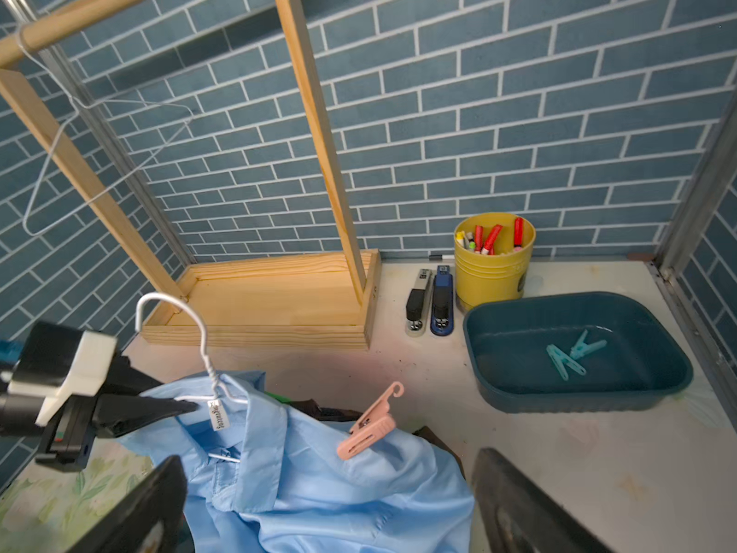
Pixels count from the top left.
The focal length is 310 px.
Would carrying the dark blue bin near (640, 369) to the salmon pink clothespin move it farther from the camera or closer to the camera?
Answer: Closer.
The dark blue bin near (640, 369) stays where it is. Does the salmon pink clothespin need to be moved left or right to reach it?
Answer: Right.
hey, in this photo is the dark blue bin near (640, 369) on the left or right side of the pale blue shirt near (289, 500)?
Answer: Right.
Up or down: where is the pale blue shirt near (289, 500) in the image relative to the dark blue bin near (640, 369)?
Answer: Down.
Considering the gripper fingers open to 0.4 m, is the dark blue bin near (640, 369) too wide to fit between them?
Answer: No.
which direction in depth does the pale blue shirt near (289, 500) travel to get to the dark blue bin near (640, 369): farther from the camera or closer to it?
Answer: Farther.
